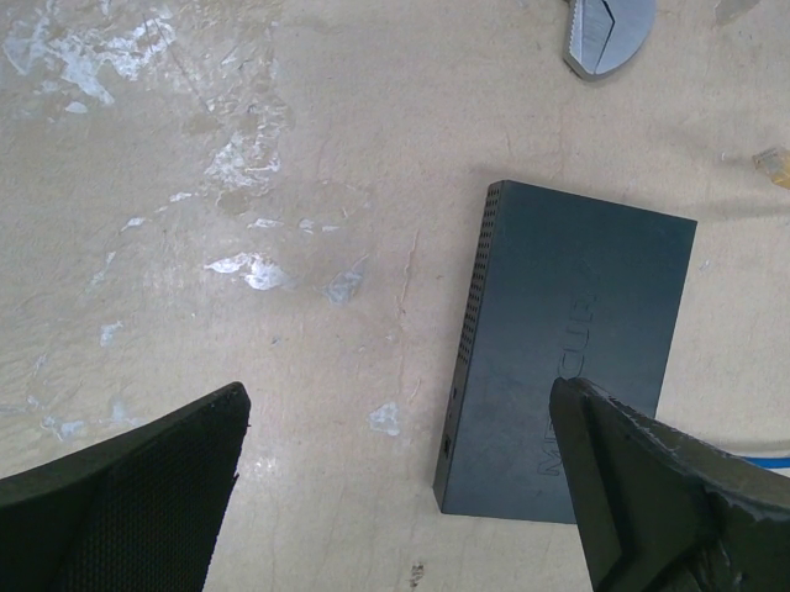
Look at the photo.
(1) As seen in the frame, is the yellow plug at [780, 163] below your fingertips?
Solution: No.
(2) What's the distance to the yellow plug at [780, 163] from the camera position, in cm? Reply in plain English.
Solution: About 28.6 cm from the camera.
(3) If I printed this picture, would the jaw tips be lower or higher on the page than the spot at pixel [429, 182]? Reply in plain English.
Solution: In the picture, the jaw tips appear lower than the spot at pixel [429, 182].
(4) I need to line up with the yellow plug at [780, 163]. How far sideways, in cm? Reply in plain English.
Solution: 19.5 cm to the right to line up with the yellow plug at [780, 163].
